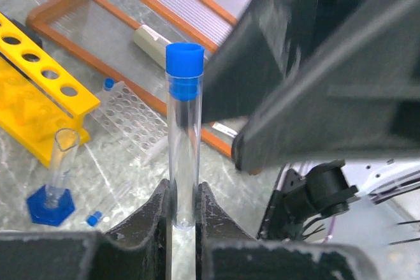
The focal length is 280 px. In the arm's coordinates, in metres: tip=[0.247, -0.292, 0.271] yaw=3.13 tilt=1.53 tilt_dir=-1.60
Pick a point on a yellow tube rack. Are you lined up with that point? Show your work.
Yellow tube rack: pixel (6, 76)
Where the gripper would land if lowered vertically: (188, 186)
Error right in the image ≈ -0.191 m
Error up in the image ≈ 0.247 m
Image right, in the arm's axes = (cos(yaw), sin(yaw)) = (cos(3.13), sin(3.13)) = (-1.000, 0.012)
Image up, in the arm's axes = (-sin(yaw), cos(yaw)) = (-0.012, -1.000)
Move = error right * image right + error up * image up = -0.191 * (-1.000, 0.012) + 0.247 * (-0.012, -1.000) = (0.188, -0.249) m
New position = tip + move = (0.247, -0.292) + (0.188, -0.249) = (0.435, -0.541) m
Distance to move = sqrt(0.188^2 + (-0.249)^2) = 0.312 m
Lined up (within 0.02 m)? 0.312 >= 0.02, so no
